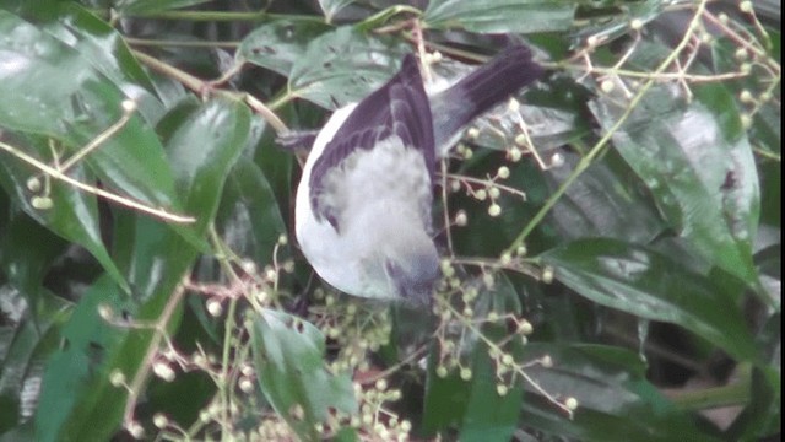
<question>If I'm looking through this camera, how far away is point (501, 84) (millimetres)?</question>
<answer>588 mm</answer>
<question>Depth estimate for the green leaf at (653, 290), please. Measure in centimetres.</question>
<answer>60 cm</answer>
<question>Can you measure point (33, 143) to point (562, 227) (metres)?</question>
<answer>0.22 m</answer>
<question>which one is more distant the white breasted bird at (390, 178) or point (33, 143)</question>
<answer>The white breasted bird at (390, 178)</answer>
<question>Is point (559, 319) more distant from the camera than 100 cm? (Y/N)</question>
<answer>N</answer>
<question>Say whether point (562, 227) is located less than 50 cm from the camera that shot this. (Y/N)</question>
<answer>N</answer>
